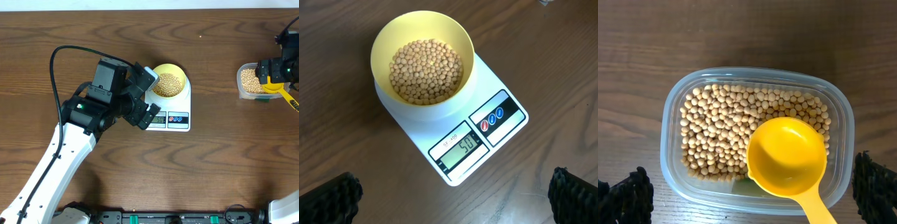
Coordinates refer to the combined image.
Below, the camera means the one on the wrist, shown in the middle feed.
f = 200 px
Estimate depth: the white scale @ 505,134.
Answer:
Approximately 285 mm.
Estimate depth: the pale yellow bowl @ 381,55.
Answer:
Approximately 249 mm.
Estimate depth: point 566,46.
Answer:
Approximately 336 mm.
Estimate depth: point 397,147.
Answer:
Approximately 293 mm.
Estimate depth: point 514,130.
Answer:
Approximately 287 mm.
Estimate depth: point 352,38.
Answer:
Approximately 329 mm.
